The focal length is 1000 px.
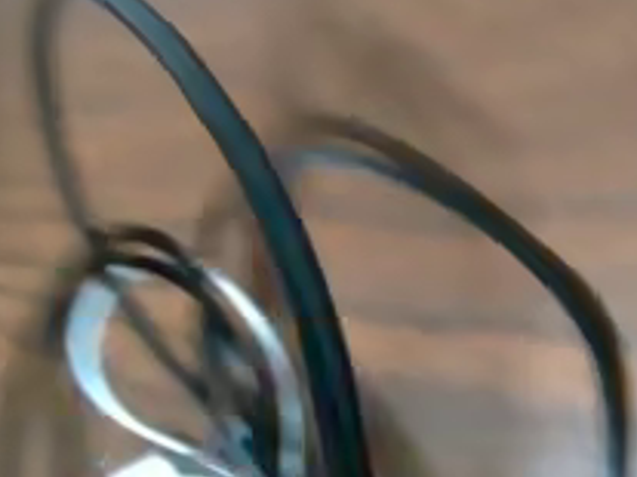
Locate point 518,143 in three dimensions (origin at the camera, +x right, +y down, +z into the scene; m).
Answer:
(0.046, -0.022, 0.230)

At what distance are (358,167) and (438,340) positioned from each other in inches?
1.95

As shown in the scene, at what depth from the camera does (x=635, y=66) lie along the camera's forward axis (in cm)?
21.2

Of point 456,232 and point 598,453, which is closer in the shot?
point 598,453

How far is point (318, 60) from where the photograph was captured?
0.267 metres

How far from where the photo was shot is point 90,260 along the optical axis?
0.330m

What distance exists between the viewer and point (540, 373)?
228mm

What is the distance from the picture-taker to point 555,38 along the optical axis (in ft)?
0.734

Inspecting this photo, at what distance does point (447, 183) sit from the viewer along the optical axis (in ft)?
0.795

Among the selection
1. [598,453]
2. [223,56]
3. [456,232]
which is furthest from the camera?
[223,56]

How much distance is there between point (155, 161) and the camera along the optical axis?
30.8cm

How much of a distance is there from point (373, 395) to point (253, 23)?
0.108 metres

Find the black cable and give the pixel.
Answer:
[281, 201]

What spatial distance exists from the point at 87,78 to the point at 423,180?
13.5 cm

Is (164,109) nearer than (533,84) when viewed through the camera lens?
No

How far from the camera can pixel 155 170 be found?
1.011 ft

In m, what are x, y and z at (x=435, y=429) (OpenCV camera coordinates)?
(0.029, 0.047, 0.246)
